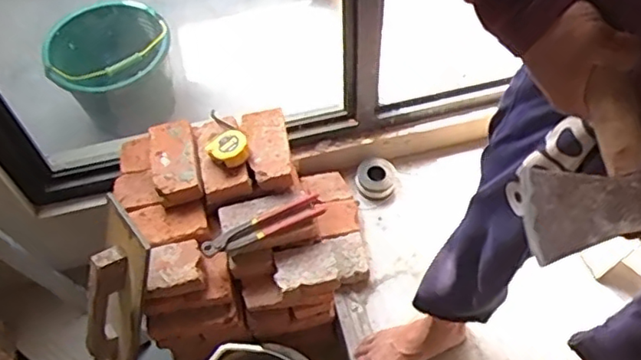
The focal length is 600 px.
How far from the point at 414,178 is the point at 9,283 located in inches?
36.05

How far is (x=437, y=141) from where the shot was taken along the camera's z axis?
1360 mm

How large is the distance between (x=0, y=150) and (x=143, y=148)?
242mm

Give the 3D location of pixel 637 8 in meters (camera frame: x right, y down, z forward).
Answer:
(0.198, -0.107, 0.376)

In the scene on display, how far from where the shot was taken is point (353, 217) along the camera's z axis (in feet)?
4.08

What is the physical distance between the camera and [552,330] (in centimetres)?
112.3

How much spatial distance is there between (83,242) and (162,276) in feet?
1.26

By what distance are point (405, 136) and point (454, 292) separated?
0.53m

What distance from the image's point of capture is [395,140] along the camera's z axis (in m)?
1.33

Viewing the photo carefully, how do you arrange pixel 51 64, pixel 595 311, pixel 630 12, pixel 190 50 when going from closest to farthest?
pixel 630 12
pixel 595 311
pixel 51 64
pixel 190 50

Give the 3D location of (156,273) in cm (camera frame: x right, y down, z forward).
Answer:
(-27.0, 15.3, 99.2)

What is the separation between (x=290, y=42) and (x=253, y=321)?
3.625ft

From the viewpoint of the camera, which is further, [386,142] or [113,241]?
[386,142]

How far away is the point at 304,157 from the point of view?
4.165 ft

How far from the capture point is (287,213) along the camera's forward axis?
1.05 m

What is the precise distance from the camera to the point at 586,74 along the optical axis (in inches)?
16.70

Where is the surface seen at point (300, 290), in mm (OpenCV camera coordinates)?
(-34, 192, 1044)

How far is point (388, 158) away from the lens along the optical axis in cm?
134.1

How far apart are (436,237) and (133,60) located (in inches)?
28.57

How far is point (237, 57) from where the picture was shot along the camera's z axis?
1.80 meters

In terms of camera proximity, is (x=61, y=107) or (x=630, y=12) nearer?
(x=630, y=12)

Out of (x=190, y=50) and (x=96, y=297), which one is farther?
(x=190, y=50)

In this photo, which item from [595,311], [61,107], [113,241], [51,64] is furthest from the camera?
[61,107]
